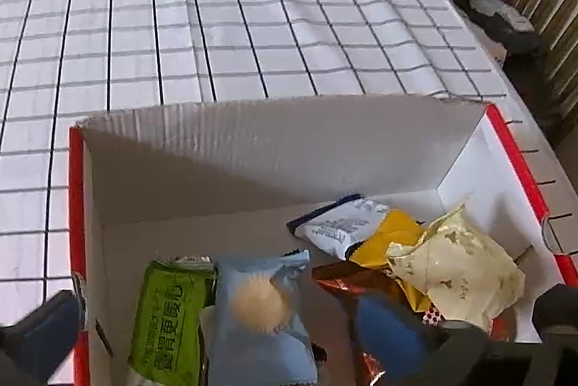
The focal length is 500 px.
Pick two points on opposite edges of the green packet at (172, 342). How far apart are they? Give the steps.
Actual span ≈ 4.4 cm
Opposite edges: (132, 336), (202, 347)
Span in pixels = √((202 - 132)² + (347 - 336)²) = 71 px
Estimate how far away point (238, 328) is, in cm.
27.7
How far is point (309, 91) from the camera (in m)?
0.459
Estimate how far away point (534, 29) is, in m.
1.037
